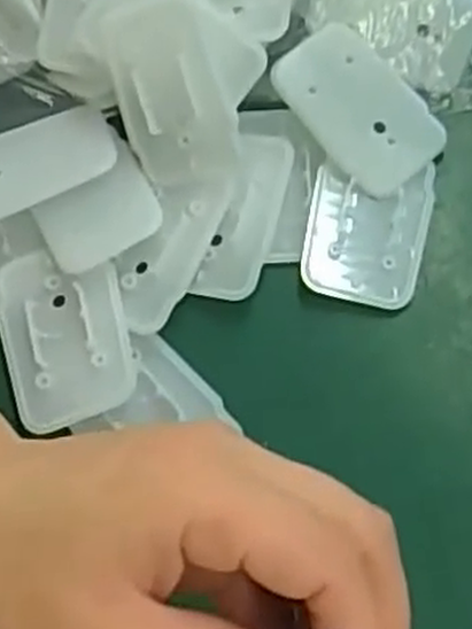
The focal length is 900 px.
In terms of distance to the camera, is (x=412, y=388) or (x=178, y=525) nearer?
(x=178, y=525)

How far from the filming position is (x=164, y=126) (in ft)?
1.091

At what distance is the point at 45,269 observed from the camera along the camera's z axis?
339 millimetres

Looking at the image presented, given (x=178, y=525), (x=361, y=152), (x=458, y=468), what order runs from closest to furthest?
(x=178, y=525), (x=458, y=468), (x=361, y=152)

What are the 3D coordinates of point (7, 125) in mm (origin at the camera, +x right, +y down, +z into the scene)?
(-93, -78, 368)

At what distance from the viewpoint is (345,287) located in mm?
330

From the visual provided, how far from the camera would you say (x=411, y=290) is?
1.084 ft

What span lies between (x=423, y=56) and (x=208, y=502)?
0.222m

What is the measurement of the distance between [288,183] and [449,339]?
0.084 meters

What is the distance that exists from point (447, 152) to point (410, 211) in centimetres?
3.0

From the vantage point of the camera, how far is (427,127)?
0.346 meters

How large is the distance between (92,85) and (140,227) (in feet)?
0.217

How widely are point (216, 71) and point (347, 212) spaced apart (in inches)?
2.86

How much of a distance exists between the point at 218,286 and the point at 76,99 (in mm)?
101

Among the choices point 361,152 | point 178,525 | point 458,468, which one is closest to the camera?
point 178,525

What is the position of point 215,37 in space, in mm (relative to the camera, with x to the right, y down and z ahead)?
(-8, -103, 326)

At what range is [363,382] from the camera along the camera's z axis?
1.059 feet

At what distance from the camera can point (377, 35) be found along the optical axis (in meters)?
0.347

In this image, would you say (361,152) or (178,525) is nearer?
(178,525)

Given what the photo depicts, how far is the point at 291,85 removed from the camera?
0.344m

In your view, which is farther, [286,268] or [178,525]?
[286,268]

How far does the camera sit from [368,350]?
1.071 ft

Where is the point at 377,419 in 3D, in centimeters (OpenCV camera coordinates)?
(4.9, 3.6, 31.8)
